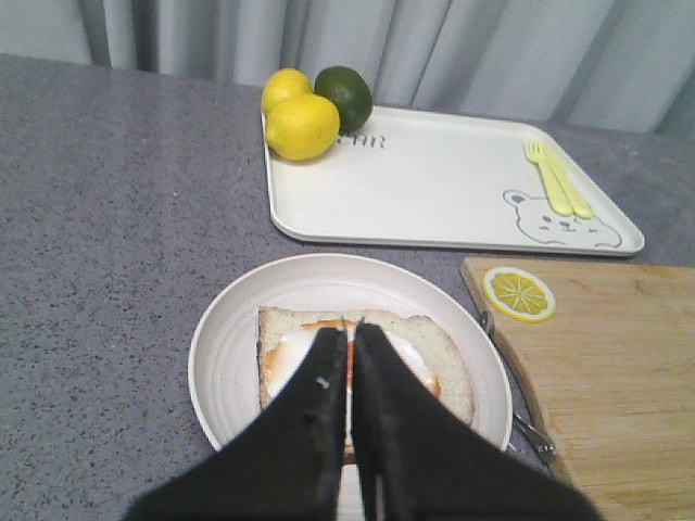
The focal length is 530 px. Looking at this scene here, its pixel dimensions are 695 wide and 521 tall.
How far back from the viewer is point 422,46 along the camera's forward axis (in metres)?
0.686

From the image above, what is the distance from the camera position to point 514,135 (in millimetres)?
706

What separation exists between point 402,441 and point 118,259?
14.45 inches

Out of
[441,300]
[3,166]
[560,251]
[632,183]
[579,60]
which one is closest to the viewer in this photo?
[441,300]

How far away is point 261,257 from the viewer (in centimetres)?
42.8

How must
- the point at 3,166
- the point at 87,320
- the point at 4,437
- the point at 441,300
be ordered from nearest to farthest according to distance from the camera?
the point at 4,437 < the point at 87,320 < the point at 441,300 < the point at 3,166

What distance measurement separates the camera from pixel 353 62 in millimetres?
678

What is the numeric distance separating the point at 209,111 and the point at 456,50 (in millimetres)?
337

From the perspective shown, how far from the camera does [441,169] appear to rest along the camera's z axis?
0.598 metres

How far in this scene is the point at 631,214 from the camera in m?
0.606

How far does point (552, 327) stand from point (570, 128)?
1.507 feet

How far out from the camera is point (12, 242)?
1.274 feet

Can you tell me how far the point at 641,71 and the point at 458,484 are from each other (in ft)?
2.843

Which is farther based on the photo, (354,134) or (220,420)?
(354,134)

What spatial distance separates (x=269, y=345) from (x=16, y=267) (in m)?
0.189

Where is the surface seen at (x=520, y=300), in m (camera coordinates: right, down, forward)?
(0.135, 0.050, 0.419)

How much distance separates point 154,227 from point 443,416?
391 millimetres

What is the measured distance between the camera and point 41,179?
1.472 ft

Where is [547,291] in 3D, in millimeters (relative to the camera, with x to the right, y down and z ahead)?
(162, 45, 435)

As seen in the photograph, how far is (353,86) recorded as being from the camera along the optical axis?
1.902 feet

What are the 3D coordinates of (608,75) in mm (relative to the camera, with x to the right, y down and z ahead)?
(376, -233, 776)

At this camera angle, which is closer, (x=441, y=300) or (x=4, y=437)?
(x=4, y=437)

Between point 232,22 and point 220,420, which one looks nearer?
point 220,420
